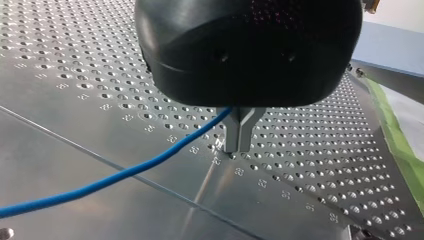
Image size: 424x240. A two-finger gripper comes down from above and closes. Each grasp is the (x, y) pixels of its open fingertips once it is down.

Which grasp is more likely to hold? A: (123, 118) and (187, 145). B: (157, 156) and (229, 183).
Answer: B

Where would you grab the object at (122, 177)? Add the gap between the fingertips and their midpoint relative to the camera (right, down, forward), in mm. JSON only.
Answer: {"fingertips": [[159, 142], [220, 183]], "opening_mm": 49, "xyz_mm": [-17, 21, 196]}

